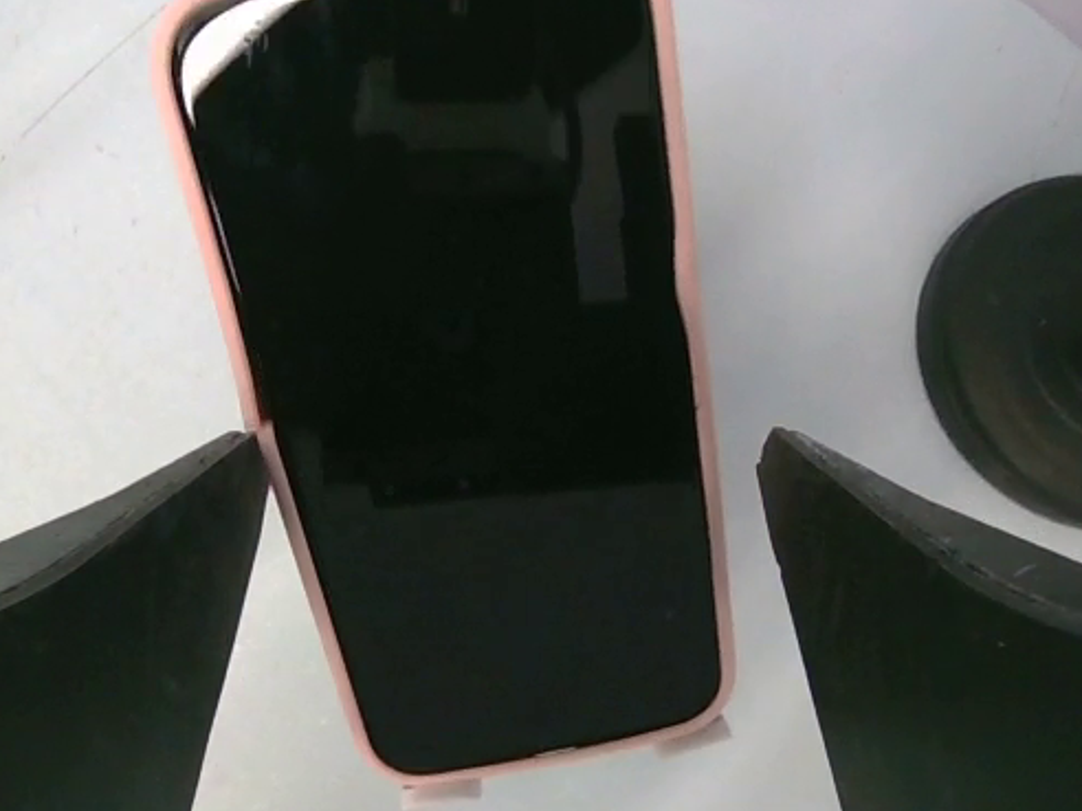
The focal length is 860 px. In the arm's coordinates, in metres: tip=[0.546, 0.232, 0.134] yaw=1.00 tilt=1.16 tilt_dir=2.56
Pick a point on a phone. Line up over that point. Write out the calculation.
Phone: at (451, 321)
Where the gripper would land: (510, 448)
Error right in the picture ≈ -0.010 m
Error up in the picture ≈ 0.019 m
Picture right, in the arm's axes = (cos(yaw), sin(yaw)) = (cos(1.00), sin(1.00)) = (0.540, 0.841)
Picture up, in the arm's axes = (-sin(yaw), cos(yaw)) = (-0.841, 0.540)
Move = error right × picture right + error up × picture up = -0.010 × (0.540, 0.841) + 0.019 × (-0.841, 0.540) = (-0.021, 0.002) m
Target = tip + move = (0.546, 0.232) + (-0.021, 0.002) = (0.525, 0.234) m
Length of the move = √((-0.021)² + 0.002²) = 0.021 m
Lined up to begin with (within 0.02 m)? 0.021 ≥ 0.02, so no
